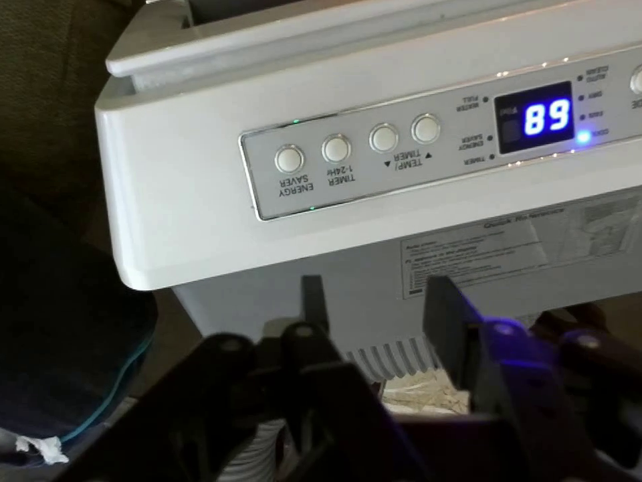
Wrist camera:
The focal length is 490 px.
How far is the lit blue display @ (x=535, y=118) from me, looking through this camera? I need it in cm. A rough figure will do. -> 26 cm
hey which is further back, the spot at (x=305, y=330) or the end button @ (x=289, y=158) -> the end button @ (x=289, y=158)
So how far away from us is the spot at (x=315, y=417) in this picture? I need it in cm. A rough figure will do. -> 9 cm
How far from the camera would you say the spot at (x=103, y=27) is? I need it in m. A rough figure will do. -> 0.38 m
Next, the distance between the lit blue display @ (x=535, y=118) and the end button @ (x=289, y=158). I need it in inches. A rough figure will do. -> 5 in
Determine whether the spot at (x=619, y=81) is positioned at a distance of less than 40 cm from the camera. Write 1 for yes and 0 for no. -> 1
